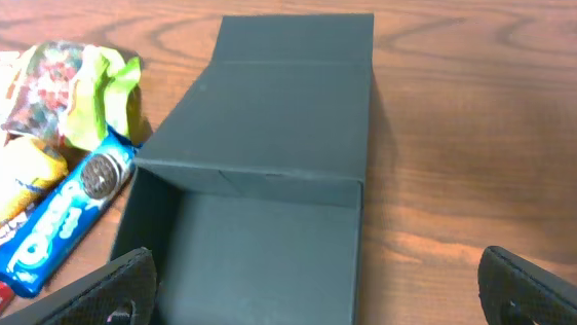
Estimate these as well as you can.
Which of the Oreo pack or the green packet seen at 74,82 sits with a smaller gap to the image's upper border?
the green packet

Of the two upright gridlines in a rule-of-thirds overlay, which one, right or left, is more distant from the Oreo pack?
right

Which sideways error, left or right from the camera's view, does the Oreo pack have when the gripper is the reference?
left

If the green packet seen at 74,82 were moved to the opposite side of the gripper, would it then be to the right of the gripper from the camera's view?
yes

